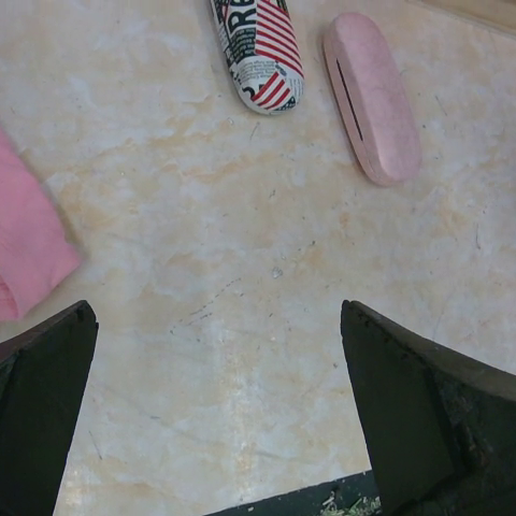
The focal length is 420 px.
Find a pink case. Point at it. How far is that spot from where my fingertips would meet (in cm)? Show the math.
Where the fingertips would meet: at (218, 312), depth ≈ 14.9 cm
Pink case: at (364, 74), depth ≈ 35.6 cm
Forward = object depth − fingertip depth = 35.6 − 14.9 = 20.7 cm
Right of the fingertips ≈ 12.6 cm
Down from the fingertips ≈ -17.6 cm
Distance = √(forward² + right² + down²) = √(20.7² + 12.6² + (-17.6)²) = 30.0 cm
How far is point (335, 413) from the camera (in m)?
0.333
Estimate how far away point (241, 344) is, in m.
0.315
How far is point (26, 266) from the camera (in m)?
0.251
